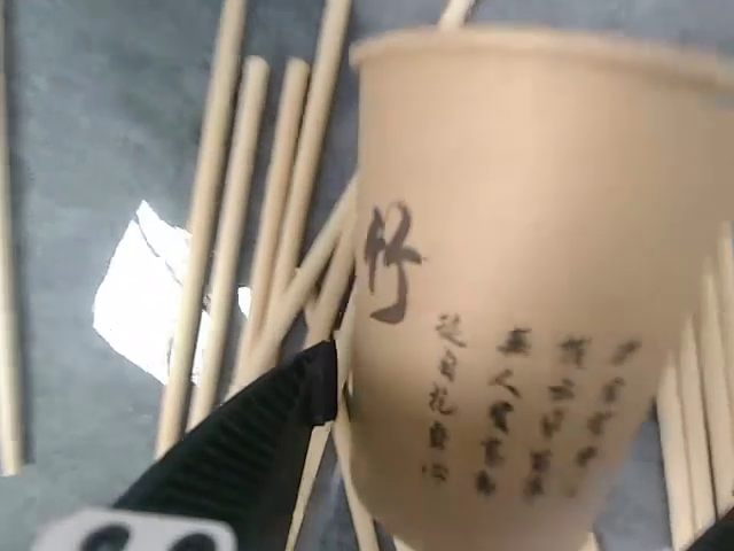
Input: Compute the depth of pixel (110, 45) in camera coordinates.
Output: Approximately 15.0 cm.
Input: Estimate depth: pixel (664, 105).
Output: Approximately 7.7 cm.
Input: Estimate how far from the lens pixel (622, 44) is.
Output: Approximately 13.8 cm.
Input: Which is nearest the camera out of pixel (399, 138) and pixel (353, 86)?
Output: Pixel (399, 138).
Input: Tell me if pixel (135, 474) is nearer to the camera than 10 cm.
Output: No.
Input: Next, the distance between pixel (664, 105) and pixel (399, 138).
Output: Approximately 4.1 cm.
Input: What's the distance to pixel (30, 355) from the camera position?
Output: Approximately 16.1 cm.
